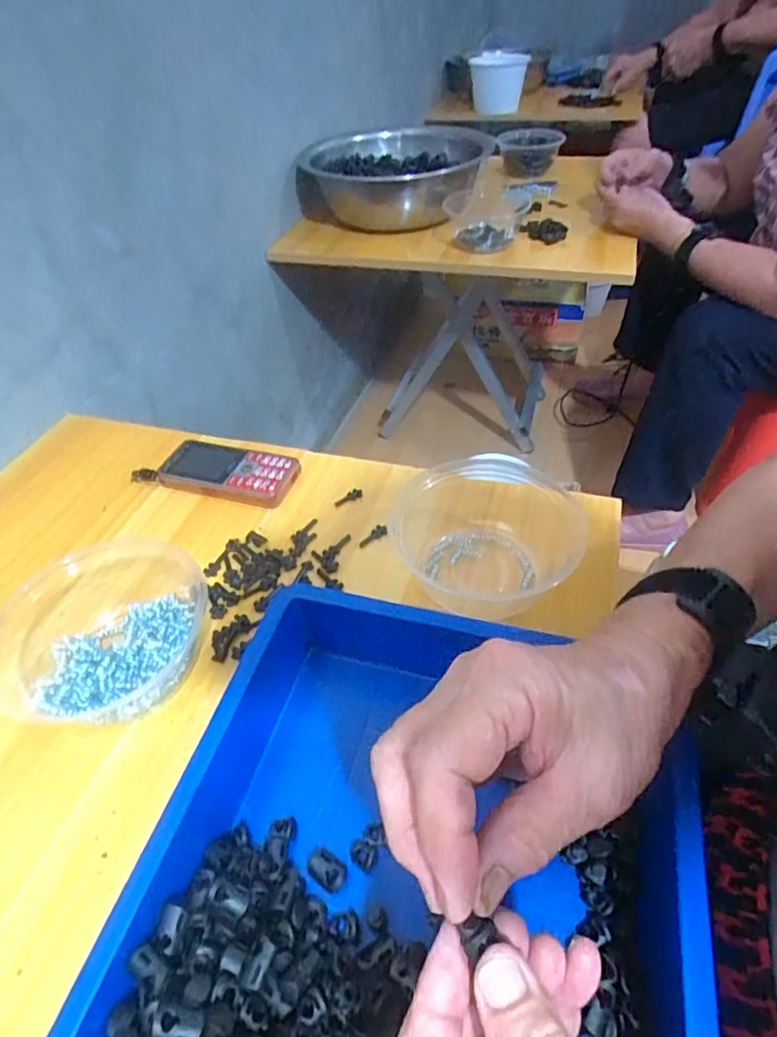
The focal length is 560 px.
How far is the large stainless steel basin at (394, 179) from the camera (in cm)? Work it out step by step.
Endpoints: (296, 167), (494, 146)
Real span ≈ 36.7 cm
Apparent span = √((494 - 296)² + (167 - 146)²) = 199 px
Distance = focal length × real span / apparent span = 560 × 36.7 / 199 = 103.3 cm
